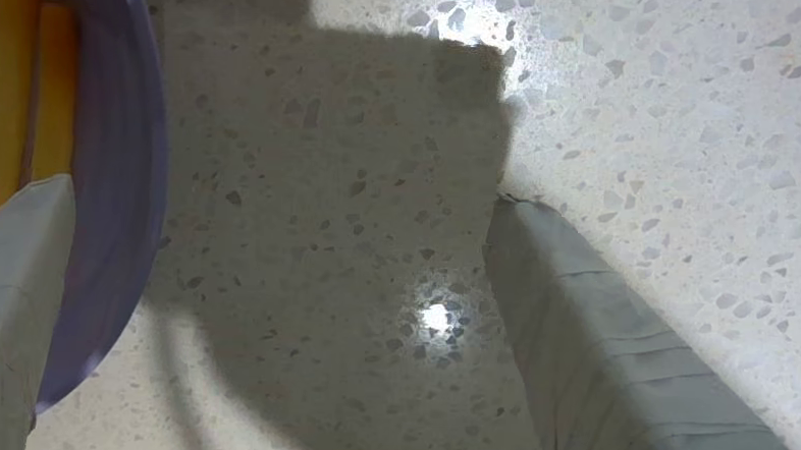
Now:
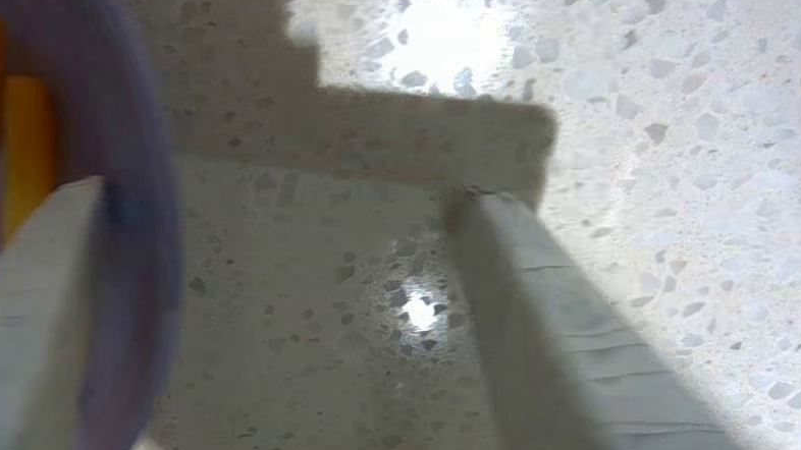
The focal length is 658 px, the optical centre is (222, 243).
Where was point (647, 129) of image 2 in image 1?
[608, 65]
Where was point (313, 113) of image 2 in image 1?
[335, 48]
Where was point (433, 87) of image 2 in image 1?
[432, 26]
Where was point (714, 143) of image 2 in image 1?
[664, 77]
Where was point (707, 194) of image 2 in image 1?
[659, 122]
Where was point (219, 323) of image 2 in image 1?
[250, 232]
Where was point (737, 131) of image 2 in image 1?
[682, 68]
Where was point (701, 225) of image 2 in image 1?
[655, 149]
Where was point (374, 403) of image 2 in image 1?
[379, 308]
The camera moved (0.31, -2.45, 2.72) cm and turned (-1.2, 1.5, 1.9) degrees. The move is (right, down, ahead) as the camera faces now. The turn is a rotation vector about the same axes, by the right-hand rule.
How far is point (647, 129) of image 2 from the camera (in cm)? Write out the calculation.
Same point in image 1: (608, 65)
Lens distortion: small
With the camera's turn undone = (608, 65) rotated by (1.2, -1.5, -1.9) degrees = (581, 41)
Parallax in y = 41 - 129 = -88 px
Pixels from centre = 41 - 243 = -202 px
Depth = (focal length * move down - pixels from centre * move ahead) / parallax = (658 * (-2.45) - (-202) * 2.72) / (-88) = (-1612.1 - (-549.44)) / (-88) = -1062.66 / (-88) = 12.1 cm
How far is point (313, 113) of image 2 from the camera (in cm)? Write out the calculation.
Same point in image 1: (335, 48)
Lens distortion: small
With the camera's turn undone = (335, 48) rotated by (1.2, -1.5, -1.9) degrees = (311, 30)
Parallax in y = 30 - 113 = -83 px
Pixels from centre = 30 - 243 = -213 px
Depth = (focal length * move down - pixels from centre * move ahead) / parallax = (658 * (-2.45) - (-213) * 2.72) / (-83) = (-1612.1 - (-579.36)) / (-83) = -1032.74 / (-83) = 12.4 cm
